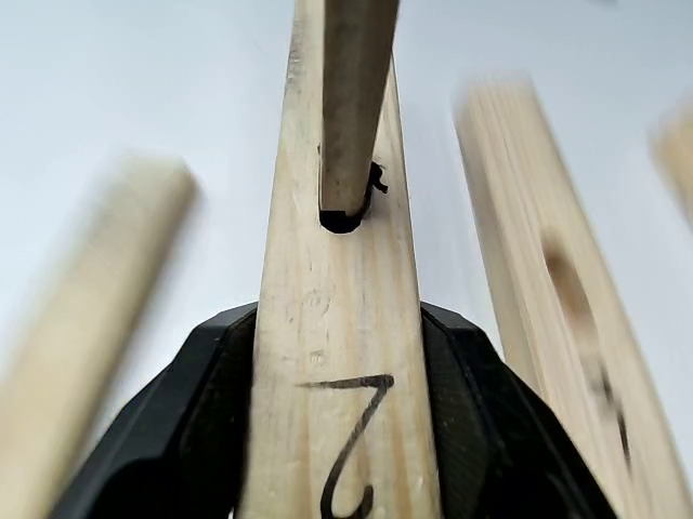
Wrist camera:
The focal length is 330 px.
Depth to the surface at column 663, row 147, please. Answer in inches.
Looks like 7.3 inches.
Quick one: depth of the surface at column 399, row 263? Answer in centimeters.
Maybe 8.4 centimeters.
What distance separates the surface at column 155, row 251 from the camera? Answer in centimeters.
It's about 12.1 centimeters away.
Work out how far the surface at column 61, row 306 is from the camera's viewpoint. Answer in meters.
About 0.106 meters from the camera.
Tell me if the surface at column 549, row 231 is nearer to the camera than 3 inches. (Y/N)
N.
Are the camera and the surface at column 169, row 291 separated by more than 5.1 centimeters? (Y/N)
Y.
